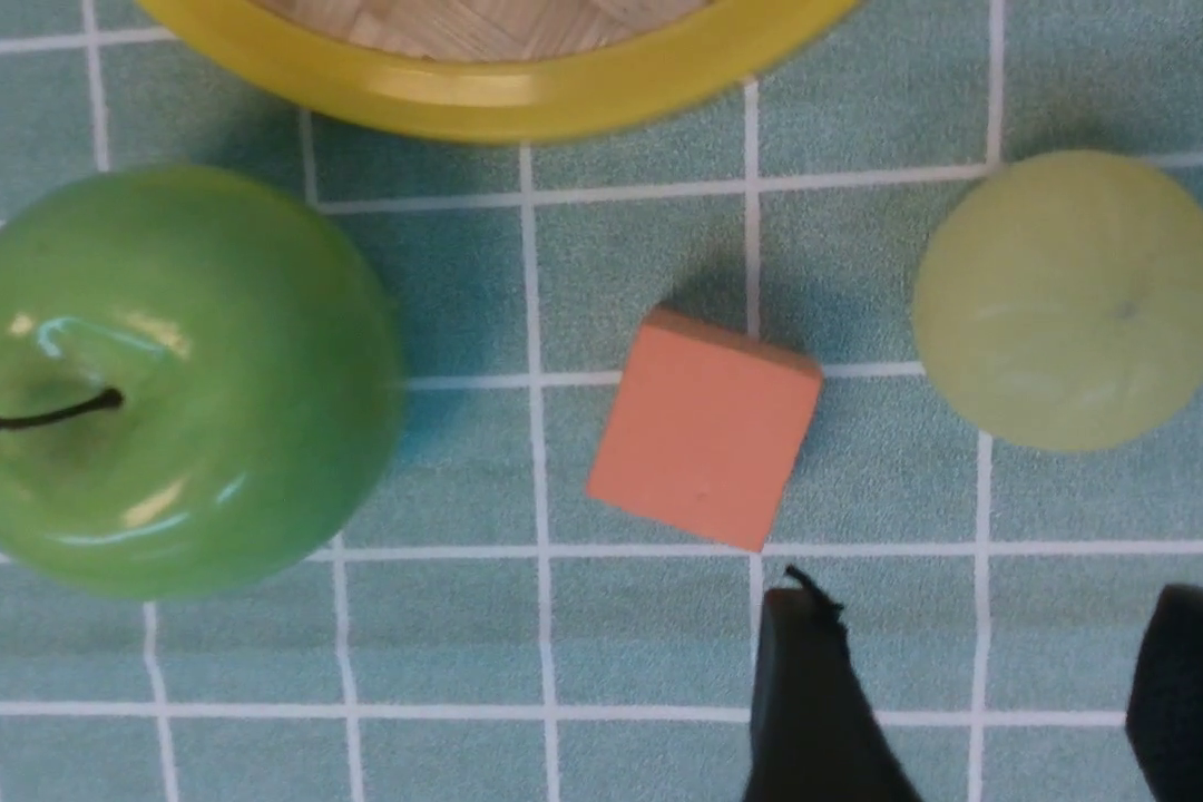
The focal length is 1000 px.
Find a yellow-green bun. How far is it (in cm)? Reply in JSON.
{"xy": [1072, 300], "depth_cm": 17.5}
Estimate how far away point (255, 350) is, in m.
0.161
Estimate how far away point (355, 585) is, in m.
0.234
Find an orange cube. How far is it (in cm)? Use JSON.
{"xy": [703, 428], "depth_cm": 18.5}
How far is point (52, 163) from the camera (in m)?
0.227
